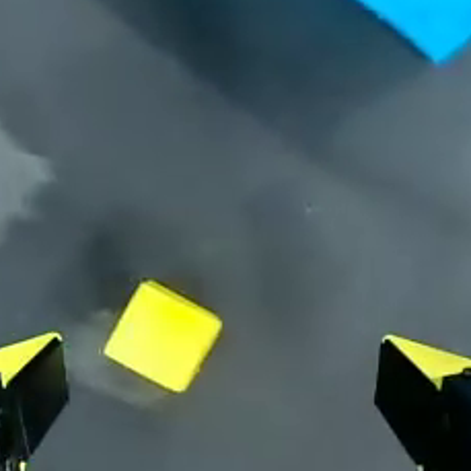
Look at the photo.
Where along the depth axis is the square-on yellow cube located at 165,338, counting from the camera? I'd say 0.142 m.
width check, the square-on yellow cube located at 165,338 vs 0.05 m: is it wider No
